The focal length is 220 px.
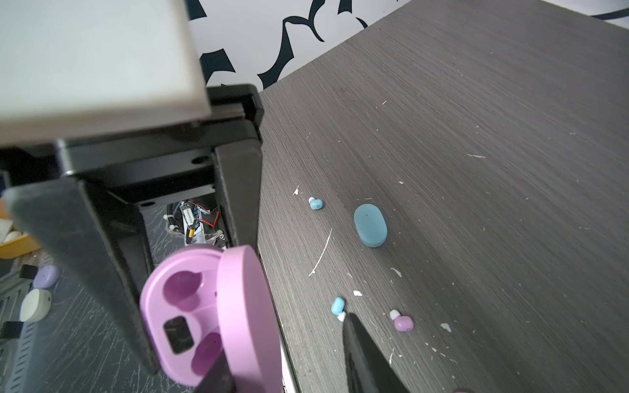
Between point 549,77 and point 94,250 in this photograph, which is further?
point 549,77

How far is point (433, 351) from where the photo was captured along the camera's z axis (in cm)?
25.2

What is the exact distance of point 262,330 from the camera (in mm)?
78

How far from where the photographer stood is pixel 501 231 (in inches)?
11.24

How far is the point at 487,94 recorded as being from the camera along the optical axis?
1.257 feet

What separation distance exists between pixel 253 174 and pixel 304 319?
0.265 m

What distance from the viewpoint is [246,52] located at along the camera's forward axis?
1.827ft

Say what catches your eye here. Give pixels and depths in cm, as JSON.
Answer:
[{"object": "bench", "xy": [476, 136], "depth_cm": 35.5}]

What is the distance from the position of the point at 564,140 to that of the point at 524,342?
27.2 cm

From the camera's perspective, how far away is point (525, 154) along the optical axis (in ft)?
1.052

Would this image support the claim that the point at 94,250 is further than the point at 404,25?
No

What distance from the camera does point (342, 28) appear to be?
24.13 inches

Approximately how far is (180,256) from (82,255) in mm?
36

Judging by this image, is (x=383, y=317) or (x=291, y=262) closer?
(x=383, y=317)

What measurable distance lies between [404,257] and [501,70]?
1.235 ft

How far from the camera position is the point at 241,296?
0.231ft

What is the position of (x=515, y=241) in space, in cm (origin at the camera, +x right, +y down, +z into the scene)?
(26.8, 5.0, 27.6)

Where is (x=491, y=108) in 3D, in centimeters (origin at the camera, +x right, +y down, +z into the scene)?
(31.8, -14.1, 36.9)
